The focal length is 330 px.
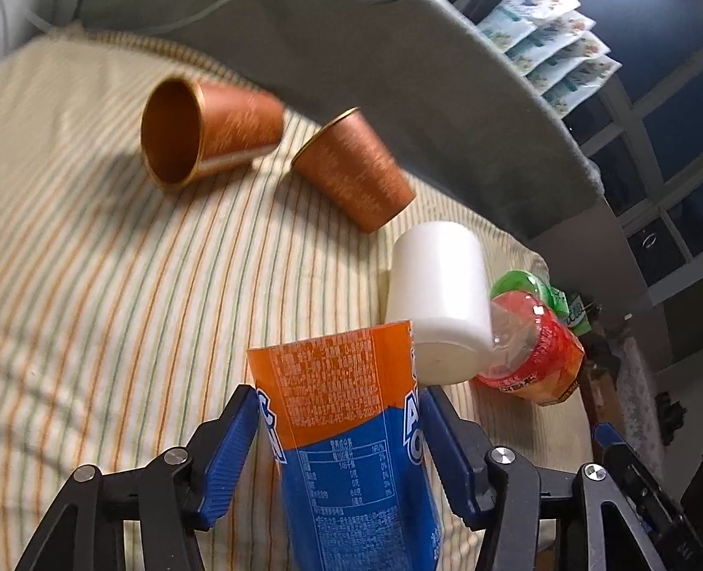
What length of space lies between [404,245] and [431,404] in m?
0.147

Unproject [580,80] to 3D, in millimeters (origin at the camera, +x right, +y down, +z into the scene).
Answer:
(457, -416, 447)

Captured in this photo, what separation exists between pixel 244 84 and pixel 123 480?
371 millimetres

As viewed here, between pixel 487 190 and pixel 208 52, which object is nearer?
pixel 208 52

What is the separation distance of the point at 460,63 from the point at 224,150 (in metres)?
0.313

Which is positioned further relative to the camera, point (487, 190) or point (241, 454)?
point (487, 190)

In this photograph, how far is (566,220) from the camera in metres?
0.529

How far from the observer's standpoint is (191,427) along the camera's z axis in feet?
0.427

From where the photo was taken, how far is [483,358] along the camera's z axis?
0.615ft

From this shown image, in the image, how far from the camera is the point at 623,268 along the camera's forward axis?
0.636 metres

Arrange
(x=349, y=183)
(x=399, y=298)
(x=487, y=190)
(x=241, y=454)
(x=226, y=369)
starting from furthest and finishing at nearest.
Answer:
(x=487, y=190) > (x=349, y=183) > (x=399, y=298) > (x=226, y=369) > (x=241, y=454)

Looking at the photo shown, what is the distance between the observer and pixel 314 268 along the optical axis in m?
0.226

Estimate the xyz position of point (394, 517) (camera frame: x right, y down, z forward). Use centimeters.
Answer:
(1.5, 7.6, 9.0)

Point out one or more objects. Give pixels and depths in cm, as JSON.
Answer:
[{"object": "orange-and-blue cup", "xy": [352, 465], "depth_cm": 9.0}]

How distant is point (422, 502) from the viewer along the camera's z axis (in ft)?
0.317

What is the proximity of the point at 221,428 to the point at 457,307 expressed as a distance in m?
0.143

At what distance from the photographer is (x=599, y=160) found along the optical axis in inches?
47.41

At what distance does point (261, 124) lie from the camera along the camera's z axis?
0.641 feet
